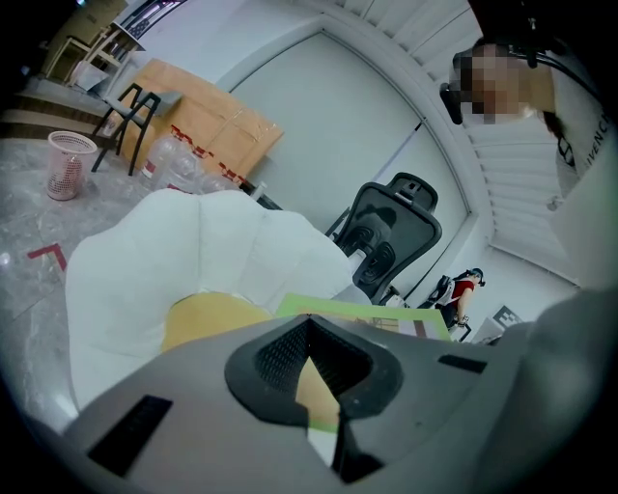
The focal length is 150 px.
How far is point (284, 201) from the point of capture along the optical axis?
1.35 m

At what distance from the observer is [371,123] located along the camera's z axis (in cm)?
122.9

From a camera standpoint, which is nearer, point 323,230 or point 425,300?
point 323,230

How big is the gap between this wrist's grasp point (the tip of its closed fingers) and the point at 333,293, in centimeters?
42.9

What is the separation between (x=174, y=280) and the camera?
260 mm

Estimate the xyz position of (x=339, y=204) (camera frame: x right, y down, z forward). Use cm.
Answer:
(31.3, -41.0, 143.2)

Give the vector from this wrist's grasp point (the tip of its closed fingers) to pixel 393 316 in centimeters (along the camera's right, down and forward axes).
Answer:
(10.9, 4.7, 6.2)

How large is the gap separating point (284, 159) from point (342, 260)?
1.15 m

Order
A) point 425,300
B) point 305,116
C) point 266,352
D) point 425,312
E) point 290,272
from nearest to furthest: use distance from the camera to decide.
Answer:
point 266,352
point 425,312
point 290,272
point 305,116
point 425,300

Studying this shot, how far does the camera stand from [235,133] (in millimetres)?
897

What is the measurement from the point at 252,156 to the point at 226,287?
3.246 feet

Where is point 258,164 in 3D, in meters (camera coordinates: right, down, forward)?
(-0.466, -0.744, 1.217)

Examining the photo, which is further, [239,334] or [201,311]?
[201,311]

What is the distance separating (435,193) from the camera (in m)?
0.61

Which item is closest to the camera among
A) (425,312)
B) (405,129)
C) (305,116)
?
(425,312)

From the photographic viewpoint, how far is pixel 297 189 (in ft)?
4.39

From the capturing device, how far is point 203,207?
35.8 cm

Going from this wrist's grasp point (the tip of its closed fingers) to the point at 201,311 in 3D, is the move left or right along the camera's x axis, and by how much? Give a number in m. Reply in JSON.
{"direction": "left", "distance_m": 0.287}

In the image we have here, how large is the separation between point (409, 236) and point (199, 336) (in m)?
0.92

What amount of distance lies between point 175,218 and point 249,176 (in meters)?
1.15

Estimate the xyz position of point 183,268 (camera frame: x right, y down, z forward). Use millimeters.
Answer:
(-308, 61, 294)

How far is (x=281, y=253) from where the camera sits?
49.8cm

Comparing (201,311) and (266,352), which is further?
(201,311)

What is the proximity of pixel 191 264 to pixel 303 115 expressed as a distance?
156.0 centimetres

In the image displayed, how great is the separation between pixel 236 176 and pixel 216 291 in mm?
816

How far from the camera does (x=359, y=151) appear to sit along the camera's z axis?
1307 millimetres

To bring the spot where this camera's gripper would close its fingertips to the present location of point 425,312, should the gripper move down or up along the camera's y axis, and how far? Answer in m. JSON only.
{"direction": "down", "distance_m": 0.044}
